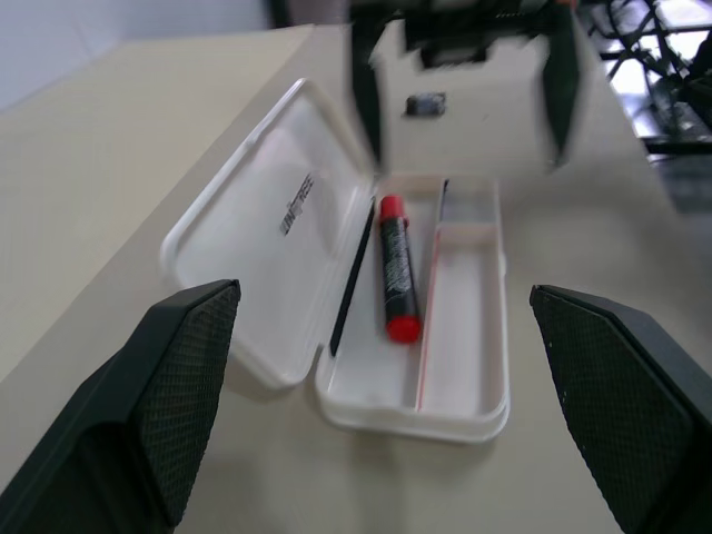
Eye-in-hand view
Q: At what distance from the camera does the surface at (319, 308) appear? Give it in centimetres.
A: The surface at (319, 308) sits about 23.7 cm away.
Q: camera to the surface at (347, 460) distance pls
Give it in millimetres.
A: Around 193 mm.
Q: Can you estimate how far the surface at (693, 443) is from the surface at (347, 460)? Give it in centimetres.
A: It comes to 15.7 cm.
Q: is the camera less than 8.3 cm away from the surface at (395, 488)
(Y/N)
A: N
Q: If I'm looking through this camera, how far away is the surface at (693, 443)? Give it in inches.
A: The surface at (693, 443) sits about 2.2 in away.
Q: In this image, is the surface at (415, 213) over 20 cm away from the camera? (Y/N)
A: Y
